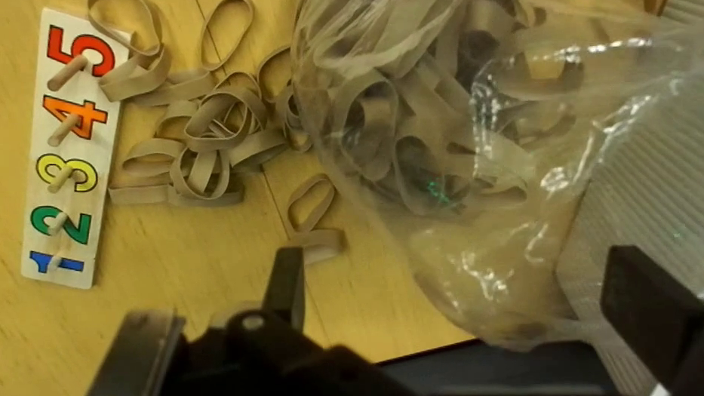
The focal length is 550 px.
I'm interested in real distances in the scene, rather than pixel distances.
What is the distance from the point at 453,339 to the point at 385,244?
0.13 m

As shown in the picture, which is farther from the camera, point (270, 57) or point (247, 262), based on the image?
point (247, 262)

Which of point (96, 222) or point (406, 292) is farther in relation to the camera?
point (406, 292)

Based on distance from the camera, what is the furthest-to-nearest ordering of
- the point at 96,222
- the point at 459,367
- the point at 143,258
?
the point at 459,367, the point at 143,258, the point at 96,222

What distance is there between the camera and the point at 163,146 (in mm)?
390

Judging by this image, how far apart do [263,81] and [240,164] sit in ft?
0.20

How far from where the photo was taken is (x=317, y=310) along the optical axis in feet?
1.61

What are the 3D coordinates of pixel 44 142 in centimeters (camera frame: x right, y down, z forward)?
(-21.1, -3.8, 38.5)

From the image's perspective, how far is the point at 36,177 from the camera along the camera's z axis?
397mm

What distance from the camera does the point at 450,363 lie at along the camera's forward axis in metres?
0.53

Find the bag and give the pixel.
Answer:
(450,96)

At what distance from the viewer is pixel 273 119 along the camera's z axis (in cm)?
39.6

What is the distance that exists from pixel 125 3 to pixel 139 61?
0.118 feet

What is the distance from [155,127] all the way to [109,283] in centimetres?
15.4

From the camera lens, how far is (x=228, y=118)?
0.39 meters

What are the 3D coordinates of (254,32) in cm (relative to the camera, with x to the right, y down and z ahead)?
(-6.4, -10.9, 36.9)

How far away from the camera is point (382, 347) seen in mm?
519

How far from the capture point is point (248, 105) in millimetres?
364
